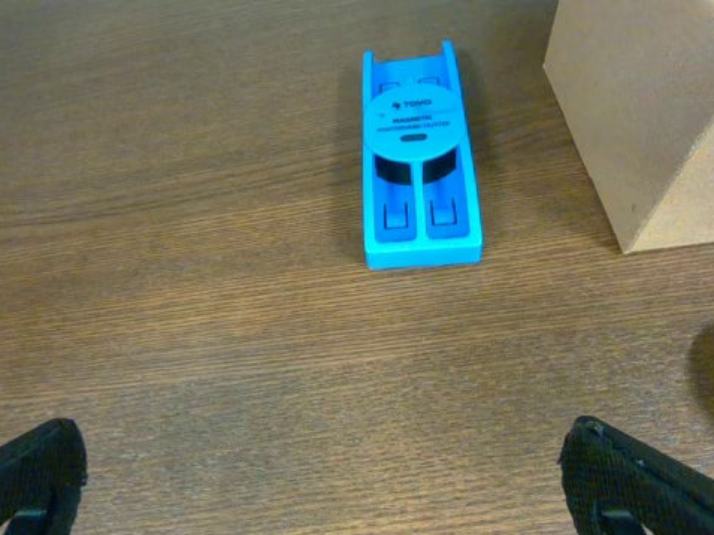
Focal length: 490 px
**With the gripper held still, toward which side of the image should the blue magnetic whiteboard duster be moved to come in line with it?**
left

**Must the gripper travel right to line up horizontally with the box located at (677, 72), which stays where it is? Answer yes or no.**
yes

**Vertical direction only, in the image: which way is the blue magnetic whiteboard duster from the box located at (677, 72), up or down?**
down

